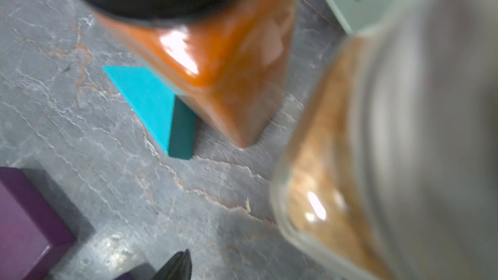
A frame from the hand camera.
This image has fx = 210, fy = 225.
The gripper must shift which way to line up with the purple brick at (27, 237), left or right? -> left
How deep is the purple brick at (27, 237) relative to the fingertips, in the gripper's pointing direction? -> 11mm
